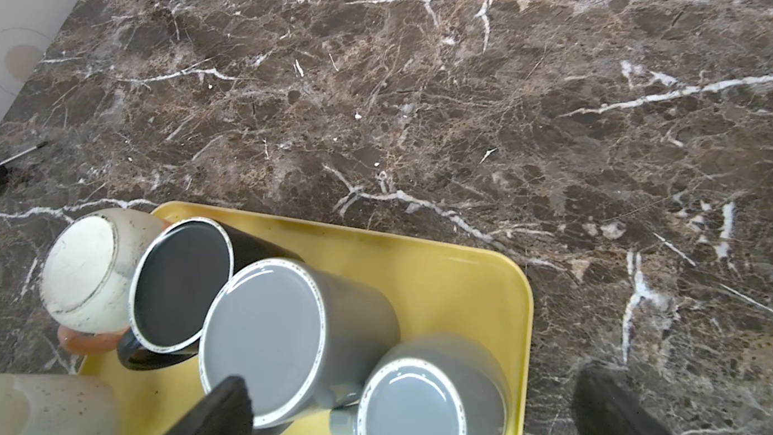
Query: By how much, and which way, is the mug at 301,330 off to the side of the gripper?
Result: 5.5 cm left
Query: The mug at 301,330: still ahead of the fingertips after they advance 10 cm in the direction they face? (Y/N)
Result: N
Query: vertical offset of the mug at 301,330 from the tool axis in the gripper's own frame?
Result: 6.1 cm down
